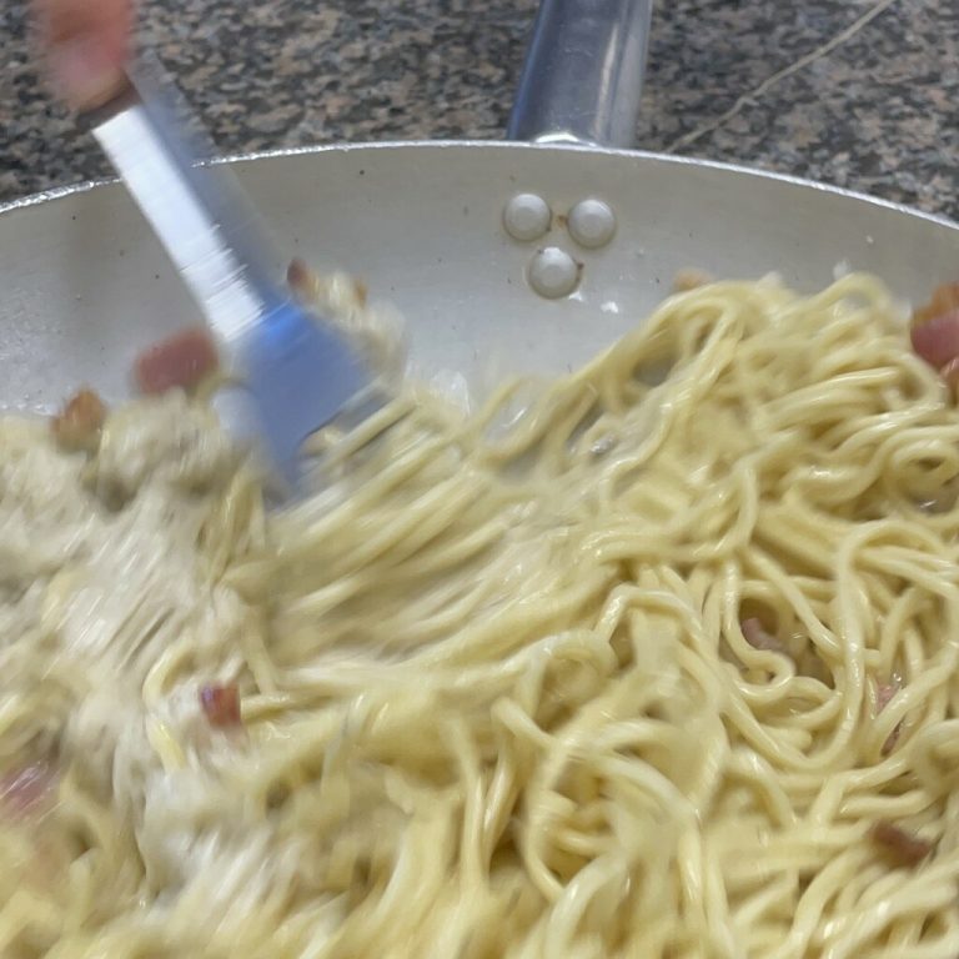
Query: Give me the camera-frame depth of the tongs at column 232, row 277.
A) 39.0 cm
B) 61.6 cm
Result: B) 61.6 cm
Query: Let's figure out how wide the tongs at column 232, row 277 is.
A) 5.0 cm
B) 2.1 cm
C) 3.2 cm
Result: C) 3.2 cm
